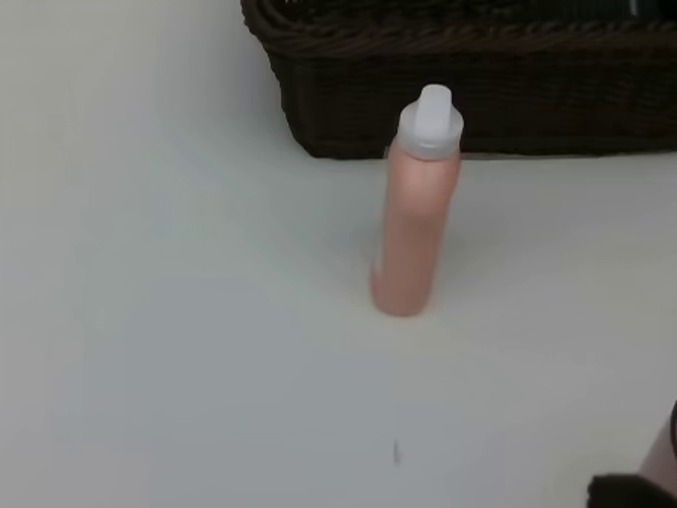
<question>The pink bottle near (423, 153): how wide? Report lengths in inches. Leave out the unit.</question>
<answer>1.1</answer>
